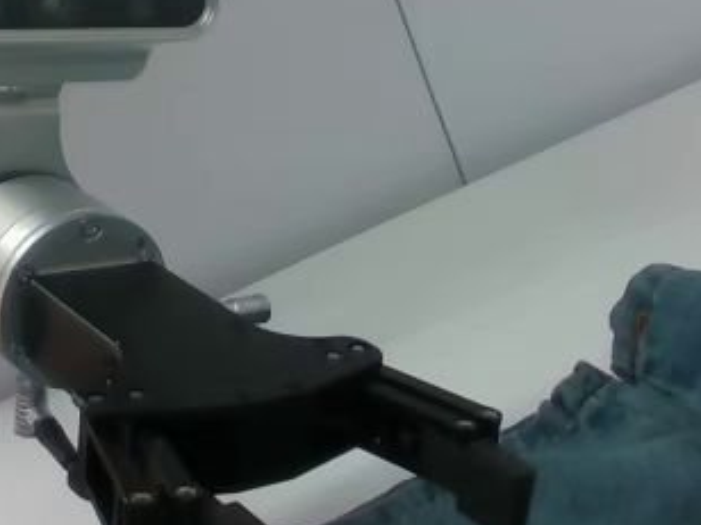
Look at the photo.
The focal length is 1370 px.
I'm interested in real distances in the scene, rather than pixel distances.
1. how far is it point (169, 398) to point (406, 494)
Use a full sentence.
Going straight from point (169, 398) to point (406, 494) covers 19.8 cm.
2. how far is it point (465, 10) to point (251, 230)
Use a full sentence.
Going straight from point (465, 10) to point (251, 230) covers 19.6 cm.
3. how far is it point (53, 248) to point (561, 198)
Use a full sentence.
Going straight from point (53, 248) to point (561, 198) covers 43.2 cm.
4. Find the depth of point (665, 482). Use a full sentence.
Measured from the camera, point (665, 482) is 46.4 cm away.
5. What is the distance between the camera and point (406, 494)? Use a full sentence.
The distance from the camera to point (406, 494) is 51.6 cm.
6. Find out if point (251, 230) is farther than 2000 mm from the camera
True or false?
False.
